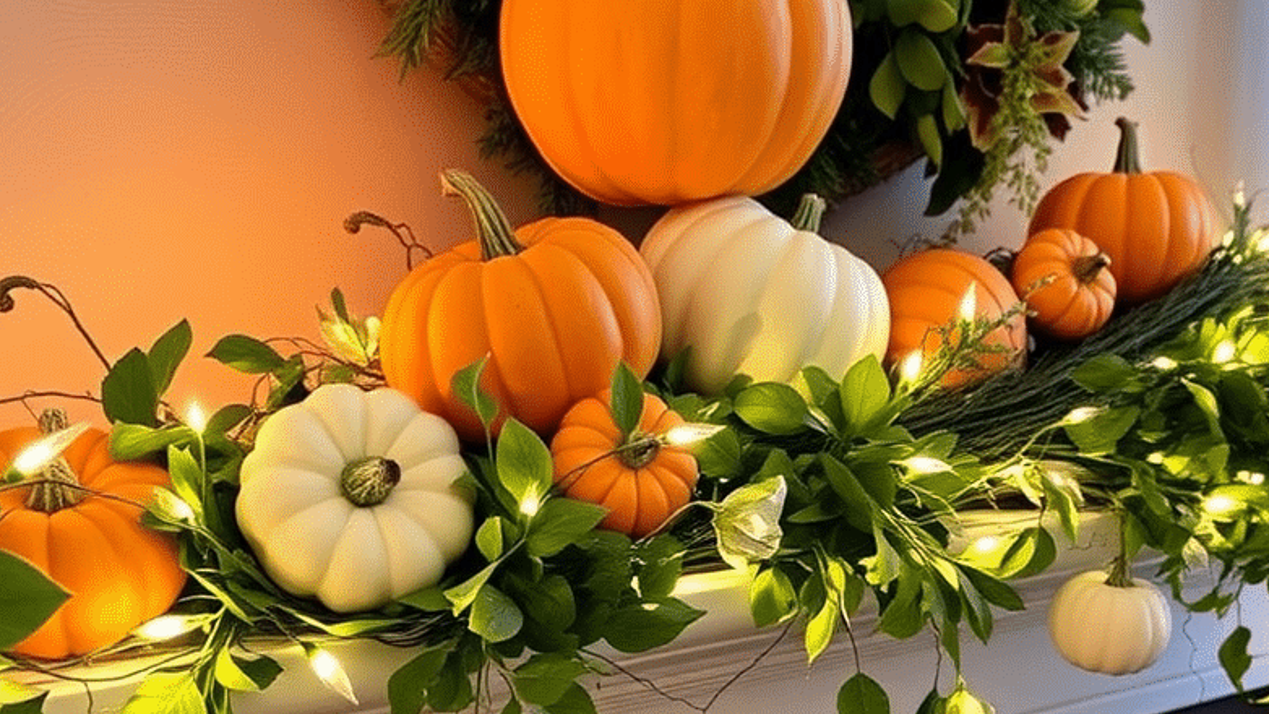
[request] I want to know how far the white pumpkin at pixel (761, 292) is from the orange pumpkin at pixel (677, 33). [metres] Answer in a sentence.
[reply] distance from the white pumpkin at pixel (761, 292) to the orange pumpkin at pixel (677, 33) is roughly 0.15 metres
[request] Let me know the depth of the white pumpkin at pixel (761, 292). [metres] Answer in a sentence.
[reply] Seen from the camera, the white pumpkin at pixel (761, 292) lies at a depth of 1.39 metres.
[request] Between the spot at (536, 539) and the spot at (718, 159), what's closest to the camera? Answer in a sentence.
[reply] Comparing how far the spot at (536, 539) and the spot at (718, 159) are from the camera, the nearer is the spot at (536, 539).
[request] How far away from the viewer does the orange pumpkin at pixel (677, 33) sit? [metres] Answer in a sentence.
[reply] The camera's distance to the orange pumpkin at pixel (677, 33) comes out to 1.36 metres.
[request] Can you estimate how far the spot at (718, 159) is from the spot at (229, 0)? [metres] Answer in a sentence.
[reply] The spot at (229, 0) and the spot at (718, 159) sit about 0.30 metres from each other.
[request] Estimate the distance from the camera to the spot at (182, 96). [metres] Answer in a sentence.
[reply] Along the camera's viewing axis, the spot at (182, 96) is 1.40 metres out.
